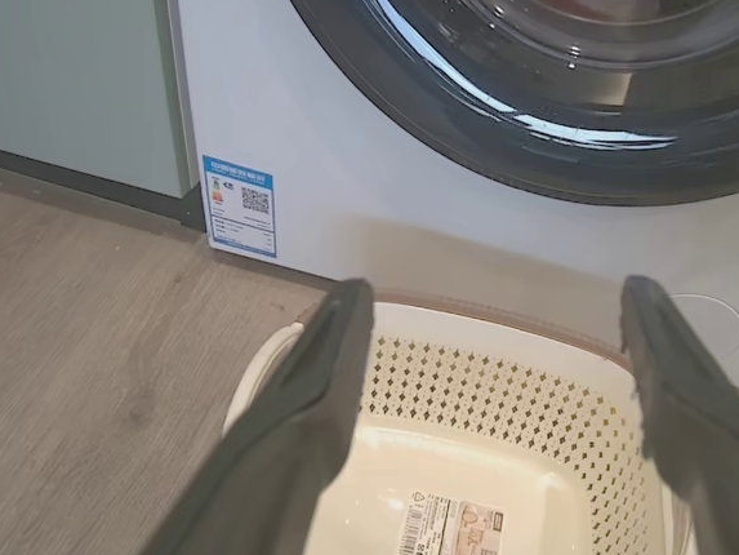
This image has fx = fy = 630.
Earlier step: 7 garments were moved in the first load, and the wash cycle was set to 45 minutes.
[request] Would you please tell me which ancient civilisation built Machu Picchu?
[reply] Machu Picchu was built by the Inca civilisation.
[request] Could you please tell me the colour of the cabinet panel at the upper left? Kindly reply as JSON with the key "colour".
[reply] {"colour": "grey-green"}
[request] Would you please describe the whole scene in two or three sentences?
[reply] A cream plastic basket sits on a wood-look floor in front of a white front-loading washing machine with a dark round door. A greenish cabinet panel stands to the left, and two dark gripper fingers reach in over the basket from the bottom of the view.
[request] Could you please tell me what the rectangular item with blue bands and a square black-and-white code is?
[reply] It is an information label stuck on the front of the white appliance.
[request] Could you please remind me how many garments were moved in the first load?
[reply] In the first load, 7 garments were moved.
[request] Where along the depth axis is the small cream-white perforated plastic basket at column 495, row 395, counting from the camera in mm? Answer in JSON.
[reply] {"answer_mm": 554}
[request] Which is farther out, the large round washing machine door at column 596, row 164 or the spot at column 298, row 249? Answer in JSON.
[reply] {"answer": "spot at column 298, row 249"}
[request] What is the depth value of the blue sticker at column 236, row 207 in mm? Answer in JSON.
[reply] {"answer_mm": 659}
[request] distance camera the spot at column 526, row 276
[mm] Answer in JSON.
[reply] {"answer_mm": 598}
